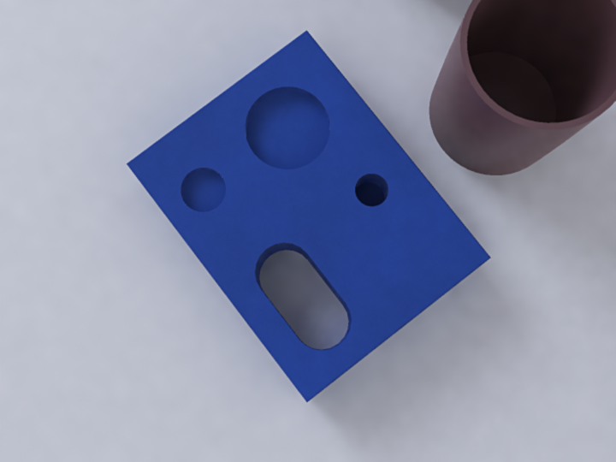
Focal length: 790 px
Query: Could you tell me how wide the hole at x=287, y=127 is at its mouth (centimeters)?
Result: 3.2
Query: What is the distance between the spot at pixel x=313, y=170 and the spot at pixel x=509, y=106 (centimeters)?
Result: 8.7
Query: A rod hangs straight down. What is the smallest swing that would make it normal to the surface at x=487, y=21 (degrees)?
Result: 89
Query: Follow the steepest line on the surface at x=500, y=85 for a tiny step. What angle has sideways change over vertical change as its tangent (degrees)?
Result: 90
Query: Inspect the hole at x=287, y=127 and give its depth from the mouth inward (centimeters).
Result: 0.5
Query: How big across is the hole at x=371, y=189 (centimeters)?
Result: 1.2
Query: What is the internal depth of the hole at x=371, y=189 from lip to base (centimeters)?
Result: 1.7
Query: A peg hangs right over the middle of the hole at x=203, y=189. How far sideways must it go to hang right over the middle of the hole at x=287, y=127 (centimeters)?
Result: 3.9
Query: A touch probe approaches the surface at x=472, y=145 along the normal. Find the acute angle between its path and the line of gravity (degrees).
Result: 89
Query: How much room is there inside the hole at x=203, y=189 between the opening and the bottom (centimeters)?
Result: 0.4
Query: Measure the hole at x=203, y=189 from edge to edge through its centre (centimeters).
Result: 1.7
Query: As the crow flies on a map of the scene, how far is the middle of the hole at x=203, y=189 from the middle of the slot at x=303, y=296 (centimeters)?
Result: 5.4
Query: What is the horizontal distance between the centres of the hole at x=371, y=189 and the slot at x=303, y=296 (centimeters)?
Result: 4.6
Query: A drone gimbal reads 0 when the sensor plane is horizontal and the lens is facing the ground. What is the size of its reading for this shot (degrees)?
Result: 8
